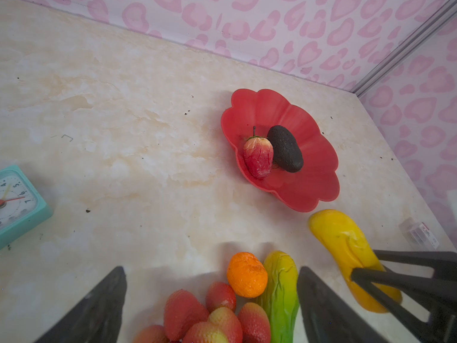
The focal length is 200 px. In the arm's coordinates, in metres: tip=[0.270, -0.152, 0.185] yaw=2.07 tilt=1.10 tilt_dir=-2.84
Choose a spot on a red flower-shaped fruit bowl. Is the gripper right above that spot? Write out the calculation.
Red flower-shaped fruit bowl: pixel (262, 109)
Spot straight below the gripper: (152, 297)
Gap right in the picture ≈ 0.176 m
Gap up in the picture ≈ 0.319 m
Picture right, in the arm's axes = (cos(yaw), sin(yaw)) = (cos(2.07), sin(2.07)) = (-0.479, 0.878)
Picture up, in the arm's axes = (-sin(yaw), cos(yaw)) = (-0.878, -0.479)
Move = gap right × picture right + gap up × picture up = 0.176 × (-0.479, 0.878) + 0.319 × (-0.878, -0.479) = (-0.364, 0.002) m
Goal = tip + move = (0.270, -0.152) + (-0.364, 0.002) = (-0.094, -0.150) m
Length of the move = √((-0.364)² + 0.002²) = 0.364 m
Lined up (within 0.02 m)? 0.364 ≥ 0.02, so no
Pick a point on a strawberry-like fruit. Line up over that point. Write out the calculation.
Strawberry-like fruit: pixel (184, 311)
Spot straight below the gripper: (152, 297)
Gap right in the picture ≈ 0.021 m
Gap up in the picture ≈ -0.012 m
Picture right, in the arm's axes = (cos(yaw), sin(yaw)) = (cos(2.07), sin(2.07)) = (-0.479, 0.878)
Picture up, in the arm's axes = (-sin(yaw), cos(yaw)) = (-0.878, -0.479)
Move = gap right × picture right + gap up × picture up = 0.021 × (-0.479, 0.878) + (-0.012) × (-0.878, -0.479) = (0.000, 0.024) m
Goal = tip + move = (0.270, -0.152) + (0.000, 0.024) = (0.270, -0.128) m
Length of the move = √(0.000² + 0.024²) = 0.024 m
Lined up before moving (within 0.02 m)? 0.024 ≥ 0.02, so no
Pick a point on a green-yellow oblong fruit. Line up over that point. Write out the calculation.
Green-yellow oblong fruit: pixel (278, 301)
Spot straight below the gripper: (152, 297)
Gap right in the picture ≈ 0.136 m
Gap up in the picture ≈ -0.005 m
Picture right, in the arm's axes = (cos(yaw), sin(yaw)) = (cos(2.07), sin(2.07)) = (-0.479, 0.878)
Picture up, in the arm's axes = (-sin(yaw), cos(yaw)) = (-0.878, -0.479)
Move = gap right × picture right + gap up × picture up = 0.136 × (-0.479, 0.878) + (-0.005) × (-0.878, -0.479) = (-0.061, 0.122) m
Goal = tip + move = (0.270, -0.152) + (-0.061, 0.122) = (0.209, -0.030) m
Length of the move = √((-0.061)² + 0.122²) = 0.136 m
Lined up before moving (within 0.02 m)? 0.136 ≥ 0.02, so no
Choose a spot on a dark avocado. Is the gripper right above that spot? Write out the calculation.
Dark avocado: pixel (287, 156)
Spot straight below the gripper: (152, 297)
Gap right in the picture ≈ 0.199 m
Gap up in the picture ≈ 0.199 m
Picture right, in the arm's axes = (cos(yaw), sin(yaw)) = (cos(2.07), sin(2.07)) = (-0.479, 0.878)
Picture up, in the arm's axes = (-sin(yaw), cos(yaw)) = (-0.878, -0.479)
Move = gap right × picture right + gap up × picture up = 0.199 × (-0.479, 0.878) + 0.199 × (-0.878, -0.479) = (-0.270, 0.079) m
Goal = tip + move = (0.270, -0.152) + (-0.270, 0.079) = (0.000, -0.073) m
Length of the move = √((-0.270)² + 0.079²) = 0.281 m
Lined up (within 0.02 m)? 0.281 ≥ 0.02, so no
